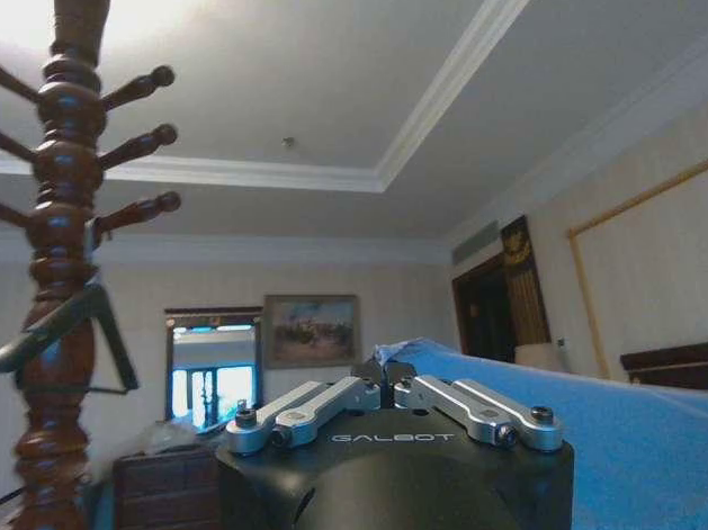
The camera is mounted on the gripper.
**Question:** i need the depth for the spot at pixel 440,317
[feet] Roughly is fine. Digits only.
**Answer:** 14

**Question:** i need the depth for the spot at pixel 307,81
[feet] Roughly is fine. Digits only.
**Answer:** 7

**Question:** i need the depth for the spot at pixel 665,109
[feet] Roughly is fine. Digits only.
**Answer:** 7

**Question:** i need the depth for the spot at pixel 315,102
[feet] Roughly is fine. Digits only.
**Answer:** 8

